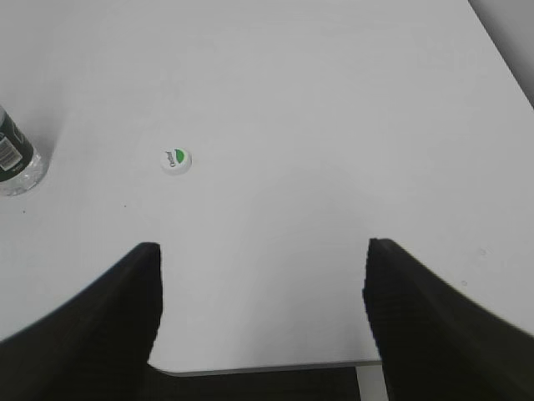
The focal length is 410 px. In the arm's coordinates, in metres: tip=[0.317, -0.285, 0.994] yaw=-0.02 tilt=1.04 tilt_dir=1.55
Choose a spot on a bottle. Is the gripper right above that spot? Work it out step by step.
Bottle: pixel (22, 169)
Spot straight below the gripper: (262, 394)
Gap right in the image ≈ -0.228 m
Gap up in the image ≈ 0.198 m
Image right, in the arm's axes = (cos(yaw), sin(yaw)) = (cos(-0.02), sin(-0.02)) = (1.000, -0.020)
Image up, in the arm's axes = (-sin(yaw), cos(yaw)) = (0.020, 1.000)
Move = gap right × image right + gap up × image up = -0.228 × (1.000, -0.020) + 0.198 × (0.020, 1.000) = (-0.224, 0.203) m
Goal = tip + move = (0.317, -0.285) + (-0.224, 0.203) = (0.093, -0.082) m
Length of the move = √((-0.224)² + 0.203²) = 0.302 m
Lined up (within 0.02 m)? 0.302 ≥ 0.02, so no
